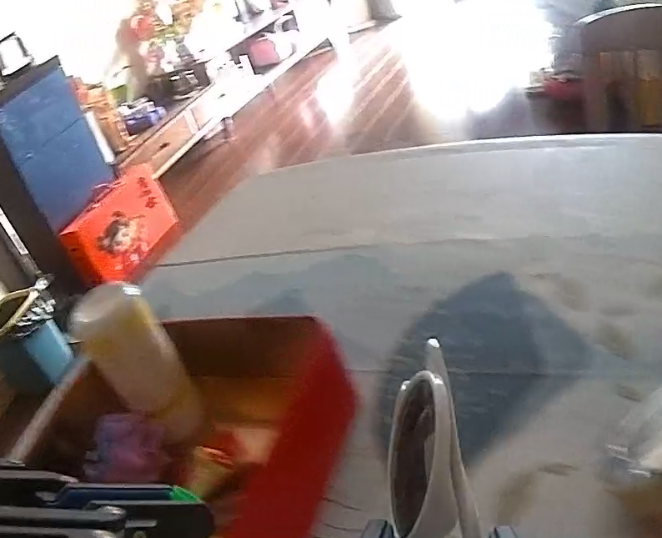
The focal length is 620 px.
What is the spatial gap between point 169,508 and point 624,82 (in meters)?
2.040

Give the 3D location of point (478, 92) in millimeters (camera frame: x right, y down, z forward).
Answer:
(706, -917, 3017)

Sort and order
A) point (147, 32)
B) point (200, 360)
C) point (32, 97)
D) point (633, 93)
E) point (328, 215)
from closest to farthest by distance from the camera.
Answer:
point (200, 360), point (328, 215), point (633, 93), point (32, 97), point (147, 32)

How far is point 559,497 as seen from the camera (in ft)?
0.914

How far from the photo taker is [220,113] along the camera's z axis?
10.671ft

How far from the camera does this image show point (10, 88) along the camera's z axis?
6.660 ft

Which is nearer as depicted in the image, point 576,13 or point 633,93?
point 633,93

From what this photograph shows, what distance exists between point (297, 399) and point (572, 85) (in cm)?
243.0

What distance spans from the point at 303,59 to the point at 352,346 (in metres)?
4.374

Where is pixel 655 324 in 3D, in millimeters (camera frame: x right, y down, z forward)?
(202, 30, 351)

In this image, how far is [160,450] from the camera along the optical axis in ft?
1.168

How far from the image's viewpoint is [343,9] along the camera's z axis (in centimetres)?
460.7

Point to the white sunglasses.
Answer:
(428, 458)

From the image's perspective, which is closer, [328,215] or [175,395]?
[175,395]

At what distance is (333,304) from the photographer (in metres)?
0.476

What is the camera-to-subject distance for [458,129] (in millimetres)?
2684

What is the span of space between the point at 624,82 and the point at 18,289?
2.266m

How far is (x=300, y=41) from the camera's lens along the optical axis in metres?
4.058
